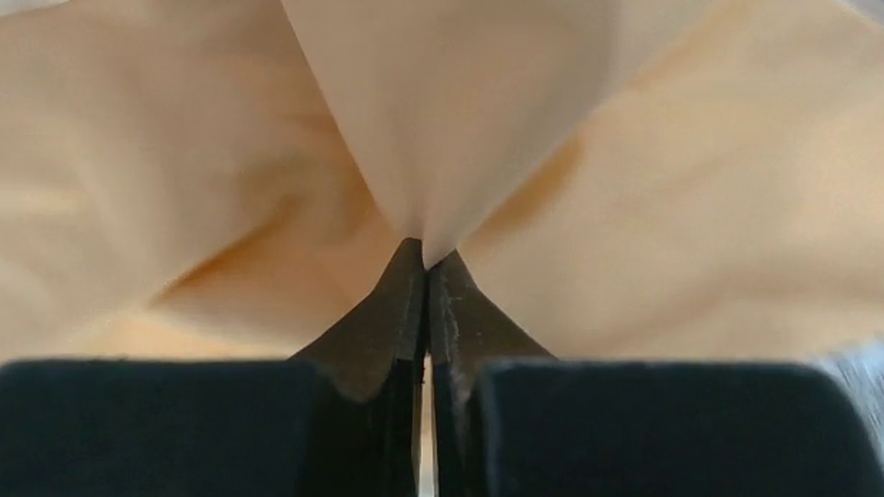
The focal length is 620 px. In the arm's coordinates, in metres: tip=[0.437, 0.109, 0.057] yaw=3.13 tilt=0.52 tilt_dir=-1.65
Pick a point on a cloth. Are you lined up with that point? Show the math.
Cloth: at (140, 155)
Spot straight below the gripper: (425, 214)
Gap right in the image ~ -0.084 m
Gap up in the image ~ 0.011 m
Image right, in the arm's axes = (cos(yaw), sin(yaw)) = (cos(3.13), sin(3.13)) = (-1.000, 0.012)
Image up, in the arm's axes = (-sin(yaw), cos(yaw)) = (-0.012, -1.000)
Move = gap right * image right + gap up * image up = -0.084 * (-1.000, 0.012) + 0.011 * (-0.012, -1.000) = (0.084, -0.012) m
New position = tip + move = (0.437, 0.109) + (0.084, -0.012) = (0.521, 0.097) m
Length of the move = sqrt(0.084**2 + (-0.012)**2) = 0.085 m
Lined up (within 0.02 m)? 0.085 >= 0.02, so no
